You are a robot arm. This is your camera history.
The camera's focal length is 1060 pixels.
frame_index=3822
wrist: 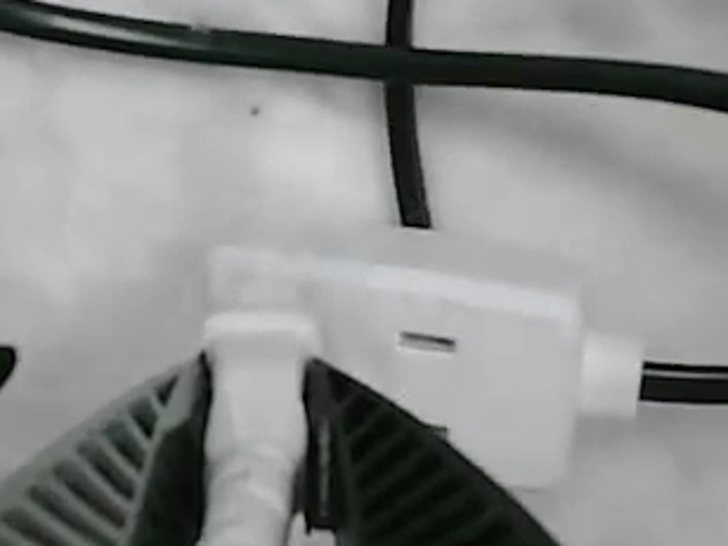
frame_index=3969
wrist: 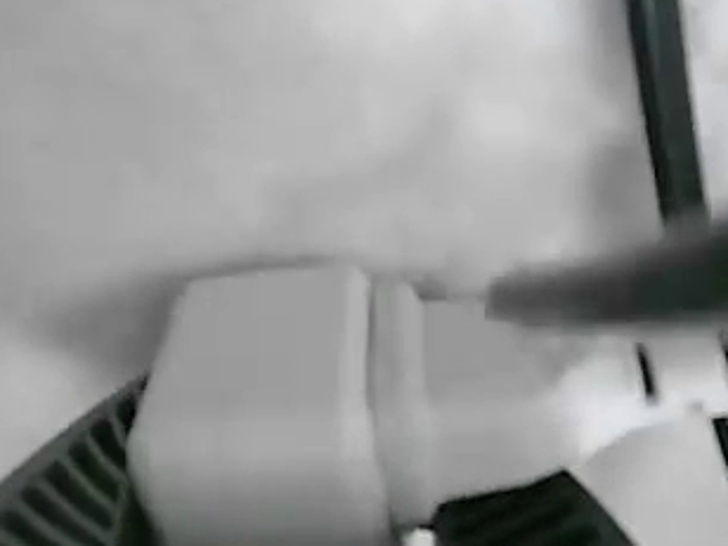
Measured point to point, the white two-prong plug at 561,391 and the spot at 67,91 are 66 millimetres apart.
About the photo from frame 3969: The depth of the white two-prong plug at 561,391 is 104 millimetres.
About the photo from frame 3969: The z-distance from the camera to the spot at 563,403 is 104 millimetres.
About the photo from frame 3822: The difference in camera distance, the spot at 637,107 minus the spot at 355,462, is 38 millimetres.
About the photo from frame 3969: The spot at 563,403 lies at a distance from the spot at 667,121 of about 36 millimetres.
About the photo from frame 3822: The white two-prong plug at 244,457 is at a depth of 118 millimetres.
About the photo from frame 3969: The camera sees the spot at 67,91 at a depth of 123 millimetres.
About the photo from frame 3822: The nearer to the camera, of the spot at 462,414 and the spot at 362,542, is the spot at 362,542.
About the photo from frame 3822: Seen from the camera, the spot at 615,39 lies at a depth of 153 millimetres.
